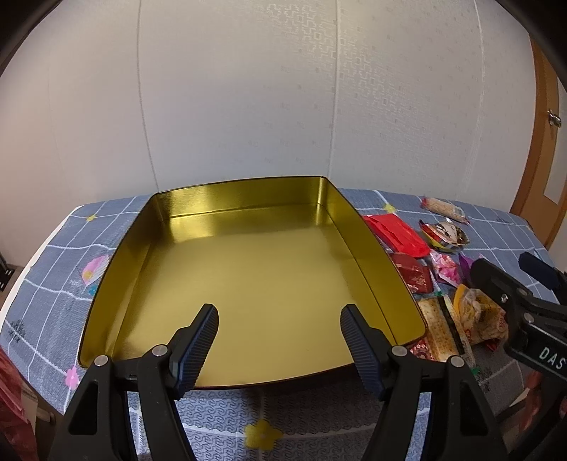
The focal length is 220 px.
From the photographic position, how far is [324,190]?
32.8 cm

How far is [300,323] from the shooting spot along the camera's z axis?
0.626 feet

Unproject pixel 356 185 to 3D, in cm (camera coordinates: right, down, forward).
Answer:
(17.1, -13.1, 44.7)

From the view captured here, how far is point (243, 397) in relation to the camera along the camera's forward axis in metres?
0.136

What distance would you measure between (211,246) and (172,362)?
0.718 feet

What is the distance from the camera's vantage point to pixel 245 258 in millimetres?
258

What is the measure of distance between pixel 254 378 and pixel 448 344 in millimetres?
177

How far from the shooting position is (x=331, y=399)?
0.133 meters

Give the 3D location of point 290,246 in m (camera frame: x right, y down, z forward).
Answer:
(0.014, 0.003, 0.273)

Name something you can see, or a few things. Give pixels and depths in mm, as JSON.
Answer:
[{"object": "gold tin", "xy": [121, 255], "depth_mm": 198}]

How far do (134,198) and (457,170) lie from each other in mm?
790

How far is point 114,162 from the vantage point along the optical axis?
38.7 centimetres

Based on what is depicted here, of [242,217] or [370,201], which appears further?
[370,201]

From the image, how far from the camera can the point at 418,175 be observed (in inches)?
16.46

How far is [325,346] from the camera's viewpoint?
172mm

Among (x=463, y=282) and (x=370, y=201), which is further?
(x=370, y=201)

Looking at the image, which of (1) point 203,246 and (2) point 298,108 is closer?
(1) point 203,246

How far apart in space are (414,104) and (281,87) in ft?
0.900
